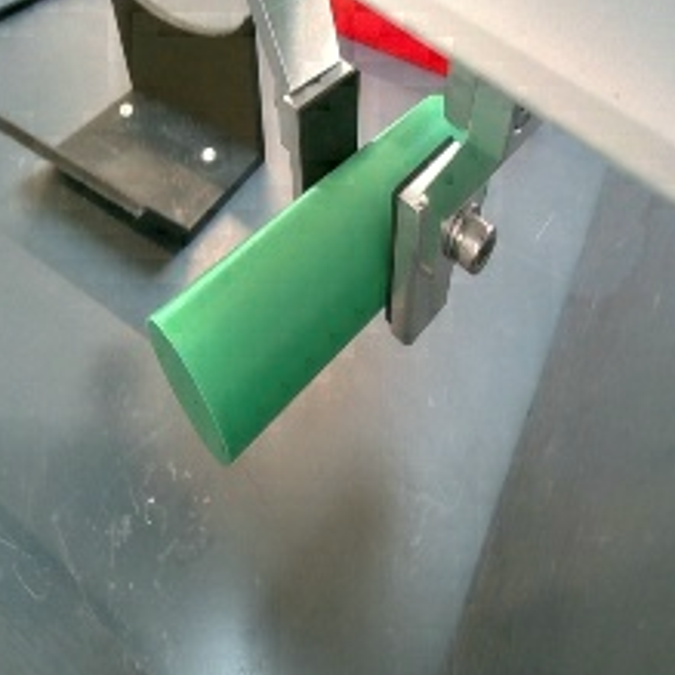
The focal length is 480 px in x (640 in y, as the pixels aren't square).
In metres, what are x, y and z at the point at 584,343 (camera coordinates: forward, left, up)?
(0.231, -0.120, -0.002)

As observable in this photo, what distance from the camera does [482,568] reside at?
196 millimetres

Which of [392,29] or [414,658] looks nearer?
[414,658]

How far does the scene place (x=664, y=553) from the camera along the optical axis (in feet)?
0.458

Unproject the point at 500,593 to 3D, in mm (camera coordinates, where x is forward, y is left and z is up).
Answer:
(173, -60, -71)

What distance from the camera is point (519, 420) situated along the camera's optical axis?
0.235 m

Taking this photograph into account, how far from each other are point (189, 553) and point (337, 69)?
0.152 metres

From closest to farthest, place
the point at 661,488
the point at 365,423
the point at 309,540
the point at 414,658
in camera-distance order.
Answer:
1. the point at 661,488
2. the point at 414,658
3. the point at 309,540
4. the point at 365,423

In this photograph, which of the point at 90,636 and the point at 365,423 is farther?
the point at 365,423

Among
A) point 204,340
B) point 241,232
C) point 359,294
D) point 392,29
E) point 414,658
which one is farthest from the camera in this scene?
point 392,29

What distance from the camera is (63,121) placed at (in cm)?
35.6

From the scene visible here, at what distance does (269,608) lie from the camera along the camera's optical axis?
0.188m

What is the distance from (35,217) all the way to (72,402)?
0.396 ft

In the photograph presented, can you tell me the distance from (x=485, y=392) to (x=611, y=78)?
7.52 inches

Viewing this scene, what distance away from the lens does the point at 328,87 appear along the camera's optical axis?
137 millimetres

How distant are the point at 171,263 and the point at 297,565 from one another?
158 millimetres

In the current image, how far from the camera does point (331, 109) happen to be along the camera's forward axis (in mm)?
141

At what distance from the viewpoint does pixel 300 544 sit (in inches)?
7.95

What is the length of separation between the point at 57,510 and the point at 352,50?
0.349m

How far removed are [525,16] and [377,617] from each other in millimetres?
168

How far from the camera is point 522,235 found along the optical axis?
304 mm

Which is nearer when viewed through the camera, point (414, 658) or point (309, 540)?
point (414, 658)

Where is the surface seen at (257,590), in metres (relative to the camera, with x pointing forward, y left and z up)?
(0.192, 0.032, -0.077)
